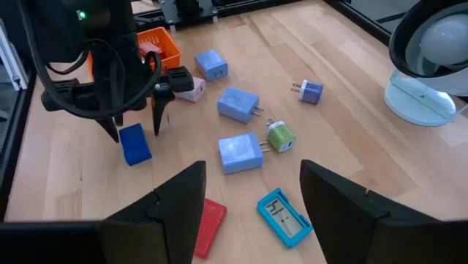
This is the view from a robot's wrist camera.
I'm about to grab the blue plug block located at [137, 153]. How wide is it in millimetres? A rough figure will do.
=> The real-world width of the blue plug block located at [137, 153] is close to 34 millimeters.
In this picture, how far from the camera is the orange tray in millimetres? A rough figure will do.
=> The orange tray has a depth from the camera of 477 millimeters.
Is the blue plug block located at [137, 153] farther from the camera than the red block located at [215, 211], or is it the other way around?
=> Between the blue plug block located at [137, 153] and the red block located at [215, 211], the greater distance from the camera belongs to the blue plug block.
